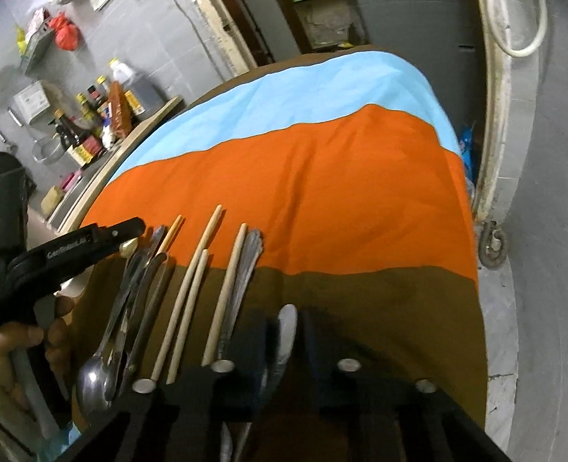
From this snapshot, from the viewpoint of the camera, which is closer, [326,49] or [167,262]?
[167,262]

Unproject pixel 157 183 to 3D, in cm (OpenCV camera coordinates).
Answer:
(-15.1, -5.9, 27.9)

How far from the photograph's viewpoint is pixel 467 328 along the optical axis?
9.4 centimetres

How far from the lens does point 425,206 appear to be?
0.453 feet

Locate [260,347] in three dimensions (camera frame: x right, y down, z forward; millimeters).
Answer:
(-9, 44, 91)

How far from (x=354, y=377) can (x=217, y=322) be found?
0.080m

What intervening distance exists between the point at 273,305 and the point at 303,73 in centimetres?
29.8

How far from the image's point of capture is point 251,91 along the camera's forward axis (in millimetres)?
321

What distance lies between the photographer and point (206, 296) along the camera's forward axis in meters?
0.150

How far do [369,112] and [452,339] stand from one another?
186 millimetres

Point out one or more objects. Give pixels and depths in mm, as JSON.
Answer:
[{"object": "silver fork", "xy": [249, 253], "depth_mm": 158}, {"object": "silver spoon", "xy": [286, 325], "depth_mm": 112}]

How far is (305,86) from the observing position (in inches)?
10.73

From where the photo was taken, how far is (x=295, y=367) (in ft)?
0.342

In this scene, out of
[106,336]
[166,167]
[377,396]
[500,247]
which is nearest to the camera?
[377,396]

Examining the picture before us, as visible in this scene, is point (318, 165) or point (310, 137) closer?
point (318, 165)

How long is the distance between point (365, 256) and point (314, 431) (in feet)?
0.298

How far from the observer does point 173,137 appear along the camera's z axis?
0.338m

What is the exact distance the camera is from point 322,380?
72 millimetres
